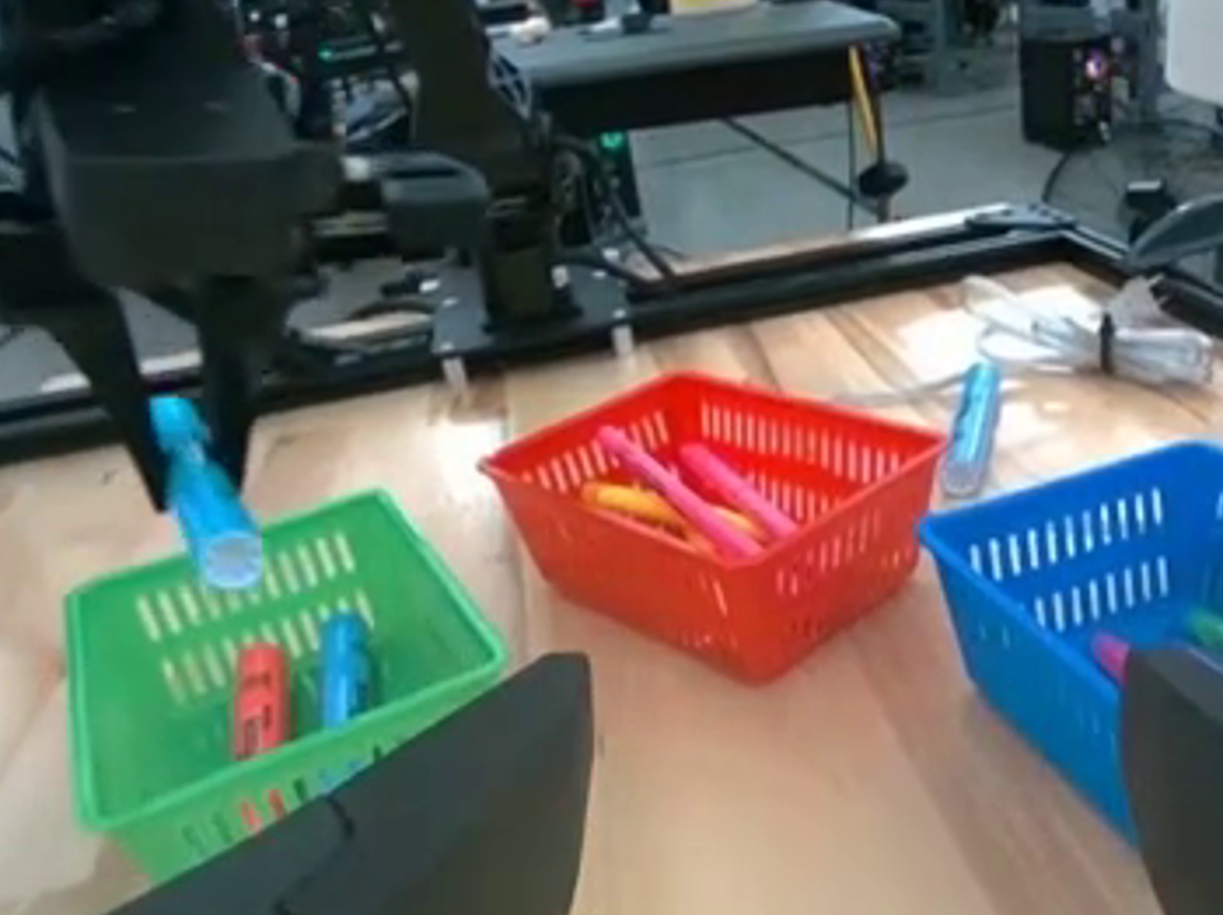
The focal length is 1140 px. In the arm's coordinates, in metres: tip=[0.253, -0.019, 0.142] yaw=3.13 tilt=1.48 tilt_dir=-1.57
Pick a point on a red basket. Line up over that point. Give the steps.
Red basket: pixel (840, 462)
Spot straight below the gripper: below the picture
Offset right in the picture ≈ 0.008 m
Offset up in the picture ≈ 0.325 m
Picture right, in the arm's axes = (cos(yaw), sin(yaw)) = (cos(3.13), sin(3.13)) = (-1.000, 0.012)
Picture up, in the arm's axes = (-sin(yaw), cos(yaw)) = (-0.012, -1.000)
Move = offset right × picture right + offset up × picture up = 0.008 × (-1.000, 0.012) + 0.325 × (-0.012, -1.000) = (-0.012, -0.325) m
New position = tip + move = (0.253, -0.019) + (-0.012, -0.325) = (0.241, -0.344) m
Distance to move = √((-0.012)² + (-0.325)²) = 0.325 m
Already lined up (within 0.02 m)? 0.325 ≥ 0.02, so no
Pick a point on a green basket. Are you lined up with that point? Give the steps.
Green basket: pixel (172, 822)
Spot straight below the gripper: below the picture
Offset right in the picture ≈ -0.172 m
Offset up in the picture ≈ 0.129 m
Picture right, in the arm's axes = (cos(yaw), sin(yaw)) = (cos(3.13), sin(3.13)) = (-1.000, 0.012)
Picture up, in the arm's axes = (-sin(yaw), cos(yaw)) = (-0.012, -1.000)
Move = offset right × picture right + offset up × picture up = -0.172 × (-1.000, 0.012) + 0.129 × (-0.012, -1.000) = (0.170, -0.131) m
New position = tip + move = (0.253, -0.019) + (0.170, -0.131) = (0.423, -0.150) m
Distance to move = √(0.170² + (-0.131)²) = 0.215 m
Lined up (within 0.02 m)? 0.215 ≥ 0.02, so no
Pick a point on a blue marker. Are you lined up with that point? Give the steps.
Blue marker: pixel (200, 497)
Spot straight below the gripper: below the picture
Offset right in the picture ≈ -0.174 m
Offset up in the picture ≈ 0.195 m
Picture right, in the arm's axes = (cos(yaw), sin(yaw)) = (cos(3.13), sin(3.13)) = (-1.000, 0.012)
Picture up, in the arm's axes = (-sin(yaw), cos(yaw)) = (-0.012, -1.000)
Move = offset right × picture right + offset up × picture up = -0.174 × (-1.000, 0.012) + 0.195 × (-0.012, -1.000) = (0.172, -0.197) m
New position = tip + move = (0.253, -0.019) + (0.172, -0.197) = (0.425, -0.216) m
Distance to move = √(0.172² + (-0.197)²) = 0.262 m
Lined up (within 0.02 m)? 0.262 ≥ 0.02, so no
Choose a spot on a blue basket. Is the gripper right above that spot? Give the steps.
Blue basket: pixel (1172, 532)
Spot straight below the gripper: below the picture
Offset right in the picture ≈ 0.117 m
Offset up in the picture ≈ 0.255 m
Picture right, in the arm's axes = (cos(yaw), sin(yaw)) = (cos(3.13), sin(3.13)) = (-1.000, 0.012)
Picture up, in the arm's axes = (-sin(yaw), cos(yaw)) = (-0.012, -1.000)
Move = offset right × picture right + offset up × picture up = 0.117 × (-1.000, 0.012) + 0.255 × (-0.012, -1.000) = (-0.120, -0.254) m
New position = tip + move = (0.253, -0.019) + (-0.120, -0.254) = (0.133, -0.273) m
Distance to move = √((-0.120)² + (-0.254)²) = 0.281 m
Lined up (within 0.02 m)? 0.281 ≥ 0.02, so no
